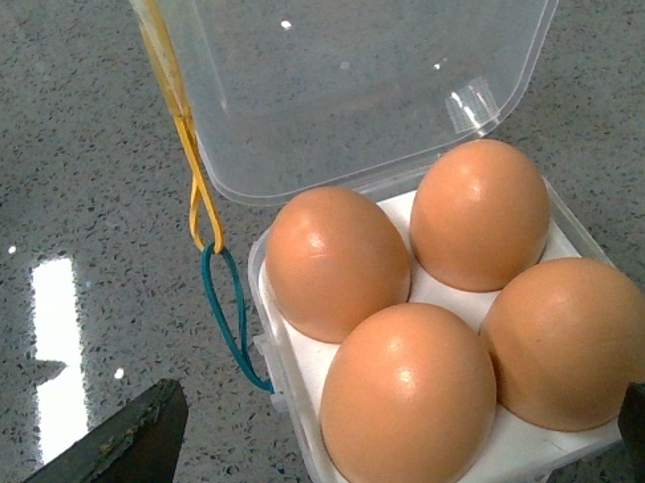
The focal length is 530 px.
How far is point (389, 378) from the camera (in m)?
0.113
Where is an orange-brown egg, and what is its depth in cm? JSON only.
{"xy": [479, 212], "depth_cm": 14.3}
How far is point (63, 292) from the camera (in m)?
0.206
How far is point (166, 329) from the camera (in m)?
0.193
